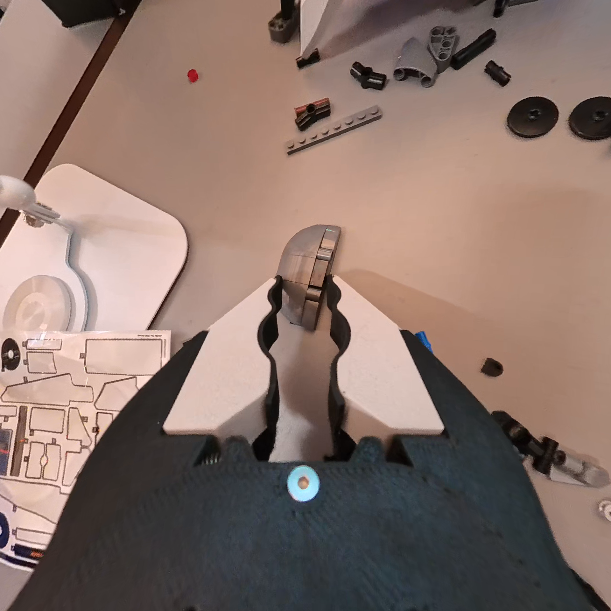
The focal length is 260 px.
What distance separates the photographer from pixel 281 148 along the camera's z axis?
17.9 cm

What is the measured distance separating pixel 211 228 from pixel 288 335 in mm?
95

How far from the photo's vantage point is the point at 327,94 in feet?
0.58

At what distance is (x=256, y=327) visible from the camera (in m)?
0.10

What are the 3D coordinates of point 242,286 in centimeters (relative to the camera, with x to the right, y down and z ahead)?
(-4.2, -1.3, 17.1)

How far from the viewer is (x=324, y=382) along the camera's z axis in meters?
0.15

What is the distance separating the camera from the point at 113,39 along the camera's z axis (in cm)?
23.1

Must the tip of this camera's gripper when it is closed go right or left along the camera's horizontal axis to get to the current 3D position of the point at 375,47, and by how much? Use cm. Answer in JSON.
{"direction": "right", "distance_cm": 4.7}

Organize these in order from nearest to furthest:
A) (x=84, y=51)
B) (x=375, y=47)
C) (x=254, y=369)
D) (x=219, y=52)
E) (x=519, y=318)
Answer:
(x=254, y=369), (x=519, y=318), (x=375, y=47), (x=219, y=52), (x=84, y=51)

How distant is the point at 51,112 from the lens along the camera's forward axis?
9.28 inches

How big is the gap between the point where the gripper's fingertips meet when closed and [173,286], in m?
0.10

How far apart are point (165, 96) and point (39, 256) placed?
16.4 cm

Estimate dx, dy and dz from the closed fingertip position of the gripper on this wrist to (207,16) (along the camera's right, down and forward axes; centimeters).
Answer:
(-8.0, -22.2, 5.8)

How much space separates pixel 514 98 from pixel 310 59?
13.3 centimetres

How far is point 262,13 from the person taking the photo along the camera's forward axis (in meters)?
0.20

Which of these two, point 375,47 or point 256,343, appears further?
point 375,47

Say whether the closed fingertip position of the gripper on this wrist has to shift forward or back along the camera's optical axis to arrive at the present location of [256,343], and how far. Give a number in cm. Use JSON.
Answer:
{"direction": "back", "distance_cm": 6.4}

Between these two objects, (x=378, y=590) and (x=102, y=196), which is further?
(x=102, y=196)

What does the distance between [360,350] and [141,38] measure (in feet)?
1.07

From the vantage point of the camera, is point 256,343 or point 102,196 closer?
point 256,343

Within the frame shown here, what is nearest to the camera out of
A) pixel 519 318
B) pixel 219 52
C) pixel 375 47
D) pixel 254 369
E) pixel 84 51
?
pixel 254 369

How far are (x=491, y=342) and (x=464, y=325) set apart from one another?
0.050 feet

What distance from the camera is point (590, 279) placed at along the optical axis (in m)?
0.13

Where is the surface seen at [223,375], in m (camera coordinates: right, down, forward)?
(-0.024, 0.021, 0.076)

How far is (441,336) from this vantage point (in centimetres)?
14.0

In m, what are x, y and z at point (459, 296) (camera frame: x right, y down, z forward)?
(0.085, -0.005, 0.141)

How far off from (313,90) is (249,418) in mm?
213
